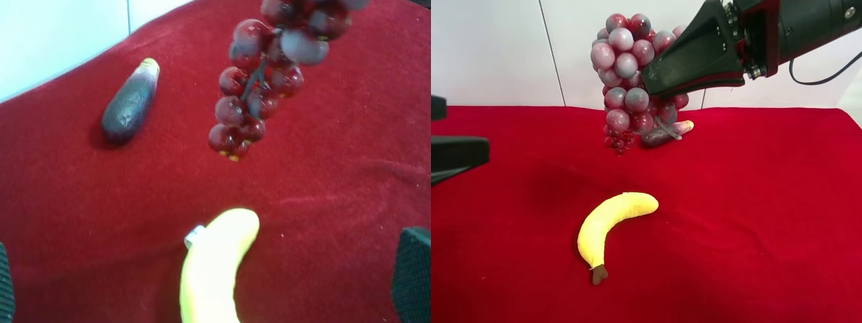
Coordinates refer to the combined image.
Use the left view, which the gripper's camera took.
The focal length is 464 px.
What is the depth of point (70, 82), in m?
0.608
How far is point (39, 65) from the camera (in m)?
0.615
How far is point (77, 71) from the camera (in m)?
0.623
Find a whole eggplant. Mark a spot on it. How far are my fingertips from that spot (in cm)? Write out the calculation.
Where the fingertips would meet: pixel (203, 268), depth ≈ 12.0 cm
Whole eggplant: pixel (129, 105), depth ≈ 53.0 cm
Forward = object depth − fingertip depth = 53.0 − 12.0 = 41.0 cm
Right of the fingertips ≈ -7.2 cm
Down from the fingertips ≈ -9.0 cm
Total distance = √(forward² + right² + down²) = √(41.0² + (-7.2)² + (-9.0)²) = 42.6 cm
